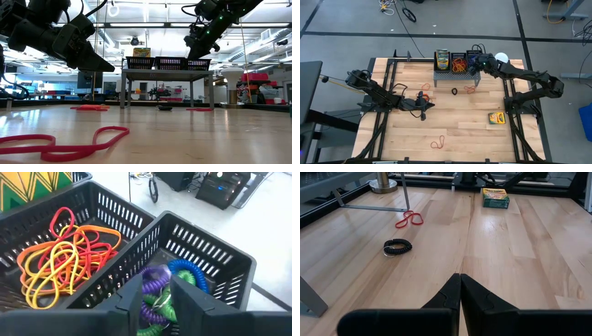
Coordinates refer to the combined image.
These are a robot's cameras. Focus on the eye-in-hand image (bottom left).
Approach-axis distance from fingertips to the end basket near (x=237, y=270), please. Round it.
Around 0.05 meters to go.

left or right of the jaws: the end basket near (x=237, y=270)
The answer is right.

